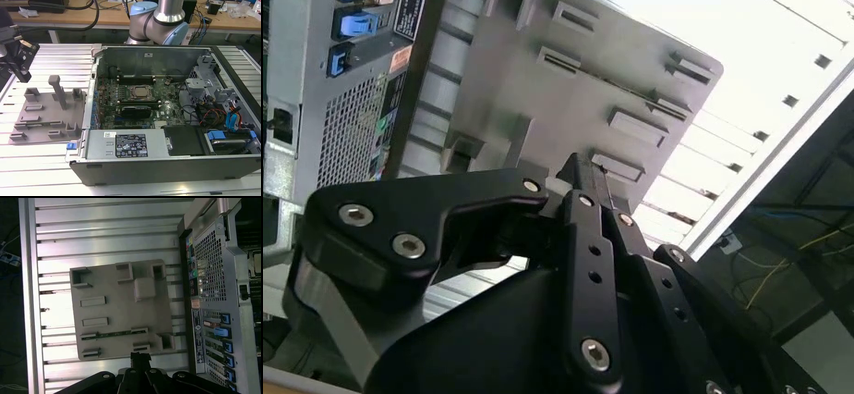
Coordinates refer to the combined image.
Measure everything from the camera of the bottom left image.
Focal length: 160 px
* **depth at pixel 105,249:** 37 cm
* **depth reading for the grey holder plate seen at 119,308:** 36 cm
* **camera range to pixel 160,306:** 37 cm
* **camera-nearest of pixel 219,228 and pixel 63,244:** Pixel 219,228
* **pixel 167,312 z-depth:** 37 cm
